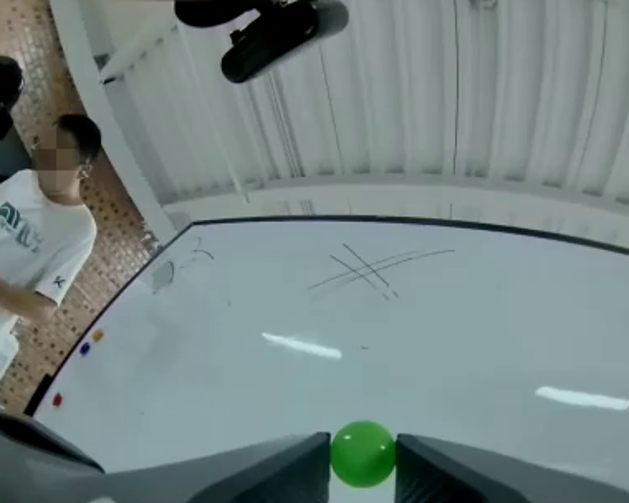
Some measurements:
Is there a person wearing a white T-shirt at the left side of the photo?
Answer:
Yes, there is.
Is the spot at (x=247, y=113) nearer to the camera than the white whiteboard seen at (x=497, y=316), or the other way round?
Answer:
white whiteboard seen at (x=497, y=316)
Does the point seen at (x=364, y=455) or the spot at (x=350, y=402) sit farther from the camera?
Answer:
spot at (x=350, y=402)
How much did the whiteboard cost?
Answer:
The photo can't tell me that.
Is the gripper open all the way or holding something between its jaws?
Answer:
The gripper is holding something between its jaws.
